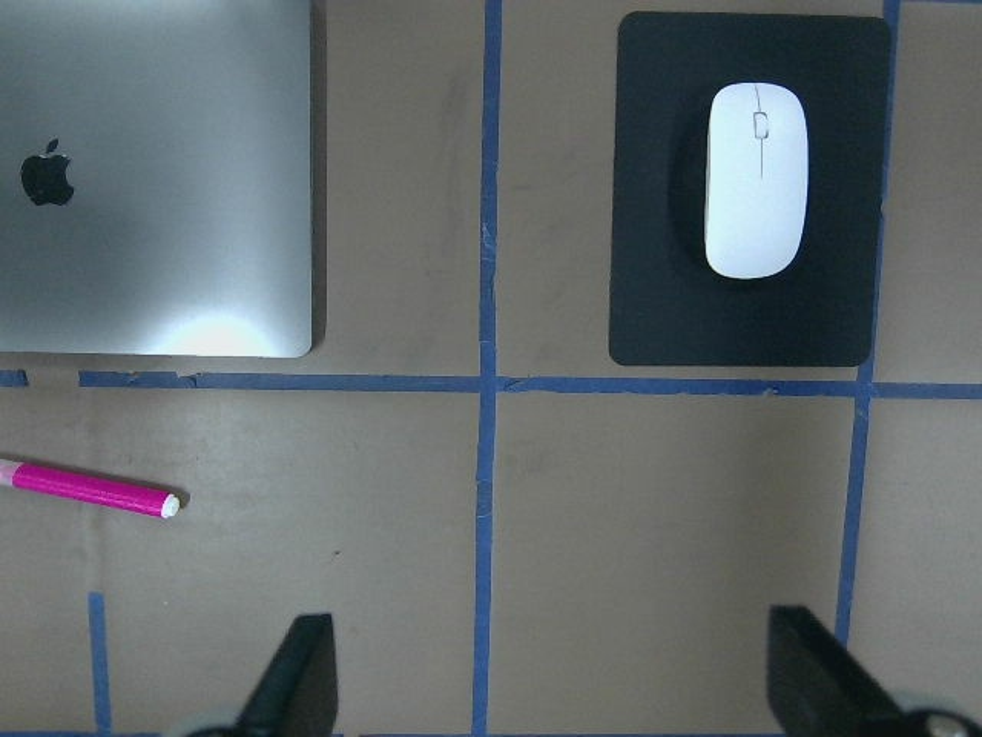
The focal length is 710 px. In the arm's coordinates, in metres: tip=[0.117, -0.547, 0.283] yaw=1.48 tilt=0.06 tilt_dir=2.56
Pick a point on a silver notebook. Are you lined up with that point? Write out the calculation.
Silver notebook: at (155, 115)
Spot straight below the gripper: (502, 433)
Error right in the image ~ -0.197 m
Error up in the image ~ 0.192 m
Image right, in the arm's axes = (cos(yaw), sin(yaw)) = (cos(1.48), sin(1.48)) = (0.091, 0.996)
Image up, in the arm's axes = (-sin(yaw), cos(yaw)) = (-0.996, 0.091)
Move = error right * image right + error up * image up = -0.197 * (0.091, 0.996) + 0.192 * (-0.996, 0.091) = (-0.209, -0.179) m
Goal = tip + move = (0.117, -0.547) + (-0.209, -0.179) = (-0.092, -0.726) m
Distance to move = sqrt((-0.209)**2 + (-0.179)**2) = 0.275 m
Lined up (within 0.02 m)? 0.275 >= 0.02, so no
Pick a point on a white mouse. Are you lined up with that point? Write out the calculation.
White mouse: at (758, 131)
Spot straight below the gripper: (502, 433)
Error right in the image ~ 0.147 m
Error up in the image ~ 0.174 m
Image right, in the arm's axes = (cos(yaw), sin(yaw)) = (cos(1.48), sin(1.48)) = (0.091, 0.996)
Image up, in the arm's axes = (-sin(yaw), cos(yaw)) = (-0.996, 0.091)
Move = error right * image right + error up * image up = 0.147 * (0.091, 0.996) + 0.174 * (-0.996, 0.091) = (-0.160, 0.162) m
Goal = tip + move = (0.117, -0.547) + (-0.160, 0.162) = (-0.043, -0.385) m
Distance to move = sqrt((-0.160)**2 + 0.162**2) = 0.228 m
Lined up (within 0.02 m)? 0.228 >= 0.02, so no
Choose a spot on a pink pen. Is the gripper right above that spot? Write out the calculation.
Pink pen: at (28, 476)
Spot straight below the gripper: (502, 433)
Error right in the image ~ -0.290 m
Error up in the image ~ -0.019 m
Image right, in the arm's axes = (cos(yaw), sin(yaw)) = (cos(1.48), sin(1.48)) = (0.091, 0.996)
Image up, in the arm's axes = (-sin(yaw), cos(yaw)) = (-0.996, 0.091)
Move = error right * image right + error up * image up = -0.290 * (0.091, 0.996) + (-0.019) * (-0.996, 0.091) = (-0.007, -0.291) m
Goal = tip + move = (0.117, -0.547) + (-0.007, -0.291) = (0.110, -0.838) m
Distance to move = sqrt((-0.007)**2 + (-0.291)**2) = 0.291 m
Lined up (within 0.02 m)? 0.291 >= 0.02, so no
